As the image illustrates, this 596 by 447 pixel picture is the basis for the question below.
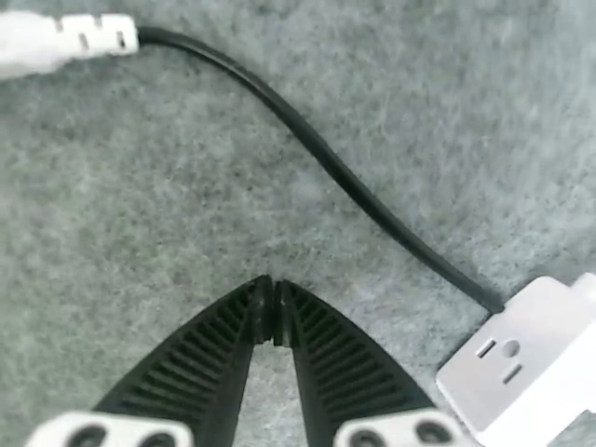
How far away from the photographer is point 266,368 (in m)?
0.130

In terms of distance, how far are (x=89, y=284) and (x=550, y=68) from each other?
0.139 m

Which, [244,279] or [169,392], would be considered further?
[244,279]

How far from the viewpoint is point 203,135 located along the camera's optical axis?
0.107 m

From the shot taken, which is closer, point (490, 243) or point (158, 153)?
point (158, 153)

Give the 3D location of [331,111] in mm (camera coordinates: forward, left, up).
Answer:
(111, -7, 30)

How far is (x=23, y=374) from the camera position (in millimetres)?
118

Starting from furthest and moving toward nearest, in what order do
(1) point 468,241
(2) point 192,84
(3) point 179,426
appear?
1. (1) point 468,241
2. (2) point 192,84
3. (3) point 179,426

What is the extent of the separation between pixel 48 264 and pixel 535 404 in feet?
0.441

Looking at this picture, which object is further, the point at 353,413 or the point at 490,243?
the point at 490,243

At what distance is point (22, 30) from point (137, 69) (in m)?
0.024

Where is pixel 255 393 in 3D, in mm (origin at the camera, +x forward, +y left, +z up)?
(132, 16, -53)

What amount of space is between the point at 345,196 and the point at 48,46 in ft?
0.250

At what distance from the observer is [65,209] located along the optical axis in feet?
0.351

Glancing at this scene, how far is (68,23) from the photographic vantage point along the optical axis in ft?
0.279

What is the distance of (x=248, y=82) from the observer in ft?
0.344

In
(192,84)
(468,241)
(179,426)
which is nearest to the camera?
(179,426)

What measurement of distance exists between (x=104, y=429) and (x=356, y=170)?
0.082 metres

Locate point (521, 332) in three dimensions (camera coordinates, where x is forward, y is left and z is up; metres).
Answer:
(0.125, -0.063, -0.032)

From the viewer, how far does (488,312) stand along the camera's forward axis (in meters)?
0.137

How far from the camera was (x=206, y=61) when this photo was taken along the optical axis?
10.2 cm

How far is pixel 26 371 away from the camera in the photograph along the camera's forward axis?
118 mm
